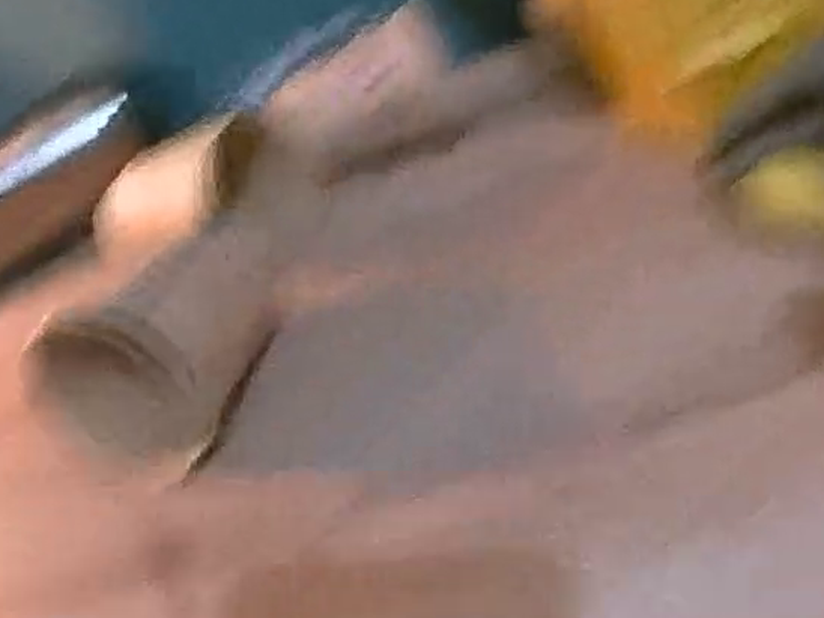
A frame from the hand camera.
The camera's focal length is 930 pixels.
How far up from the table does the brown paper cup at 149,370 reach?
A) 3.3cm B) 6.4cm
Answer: B
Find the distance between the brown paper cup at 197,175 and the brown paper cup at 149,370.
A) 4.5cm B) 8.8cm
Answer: B
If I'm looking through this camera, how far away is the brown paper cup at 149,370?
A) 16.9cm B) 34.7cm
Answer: B
